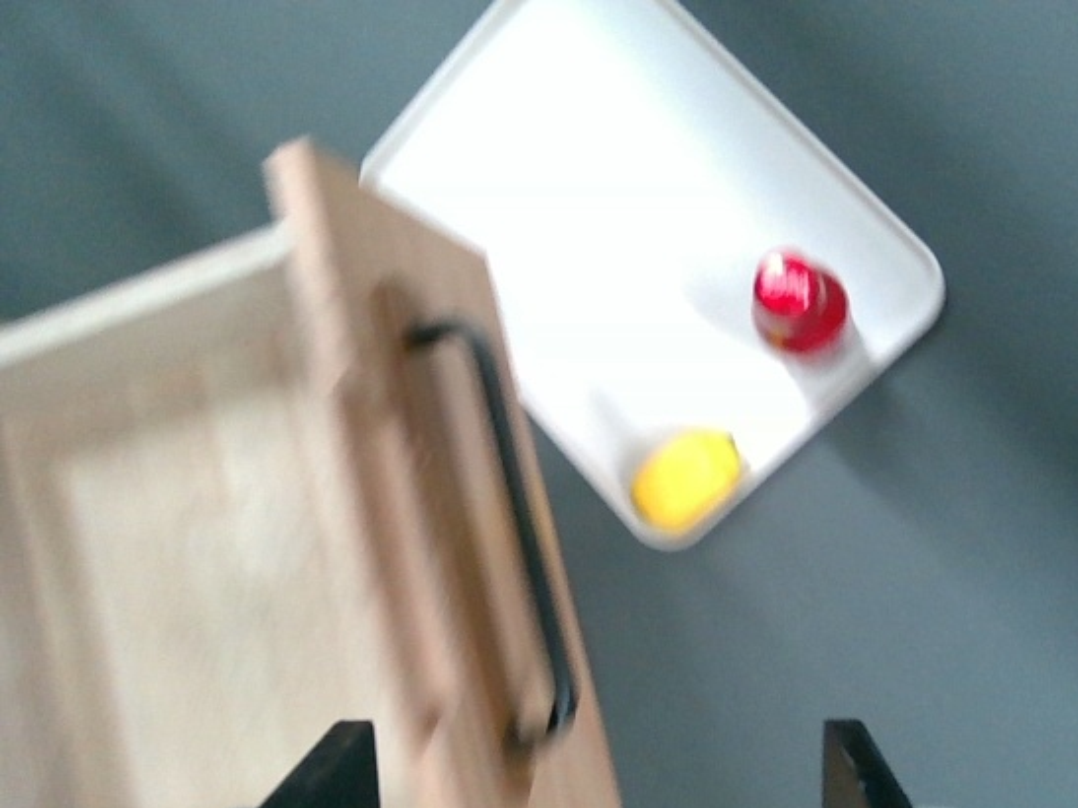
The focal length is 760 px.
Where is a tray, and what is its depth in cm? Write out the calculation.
Position in the image: (611, 217)
Endpoints: (460, 44), (817, 430)
Apparent size = sqrt((817 - 460)^2 + (430 - 44)^2) = 526 px
True size: about 39.2 cm
Distance = focal length * true size / apparent size = 760 * 39.2 / 526 = 56.6 cm
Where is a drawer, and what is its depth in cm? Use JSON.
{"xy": [217, 592], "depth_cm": 36.0}
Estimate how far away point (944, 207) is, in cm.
48.8
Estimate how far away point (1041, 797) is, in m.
0.49
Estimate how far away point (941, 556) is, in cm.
50.0
